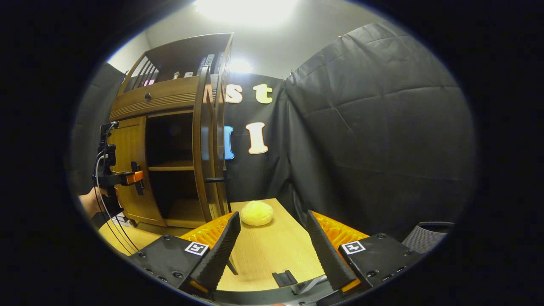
The cabinet seen at (169, 97) nearer to the lens than the spot at (341, 246)? Format: JSON
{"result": false}
The spot at (221, 79) nearer to the lens than the spot at (356, 93)? Format: JSON
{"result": true}
The table seen at (272, 250) nearer to the lens than the spot at (350, 85)? Format: JSON
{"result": true}
